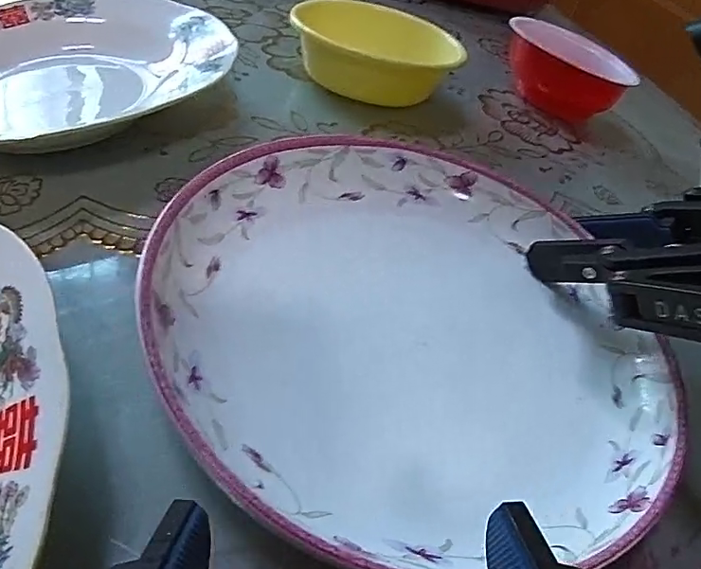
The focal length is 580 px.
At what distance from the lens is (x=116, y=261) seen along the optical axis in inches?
8.72

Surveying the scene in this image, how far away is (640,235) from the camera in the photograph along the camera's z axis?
0.237 m

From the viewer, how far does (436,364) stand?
21.2 cm

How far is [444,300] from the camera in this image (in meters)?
0.236

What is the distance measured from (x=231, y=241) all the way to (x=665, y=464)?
0.180 meters

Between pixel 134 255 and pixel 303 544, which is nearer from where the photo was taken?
pixel 303 544

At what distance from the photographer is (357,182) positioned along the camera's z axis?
0.860 feet

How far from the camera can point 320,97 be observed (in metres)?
0.364

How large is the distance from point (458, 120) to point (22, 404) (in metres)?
0.334

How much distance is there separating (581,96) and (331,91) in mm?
200

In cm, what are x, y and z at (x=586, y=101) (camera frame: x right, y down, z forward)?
(18.7, -15.0, 42.3)

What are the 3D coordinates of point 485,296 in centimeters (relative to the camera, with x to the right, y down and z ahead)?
(5.7, 0.5, 24.1)

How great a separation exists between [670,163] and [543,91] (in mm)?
146

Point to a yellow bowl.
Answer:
(377, 53)

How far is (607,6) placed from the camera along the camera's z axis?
148.5 centimetres

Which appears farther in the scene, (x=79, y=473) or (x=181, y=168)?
(x=181, y=168)

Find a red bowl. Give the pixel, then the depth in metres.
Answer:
(571, 77), 0.407 metres

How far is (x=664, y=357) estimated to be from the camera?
21.0 centimetres

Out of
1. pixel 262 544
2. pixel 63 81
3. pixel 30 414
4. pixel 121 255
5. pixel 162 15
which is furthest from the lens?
pixel 162 15
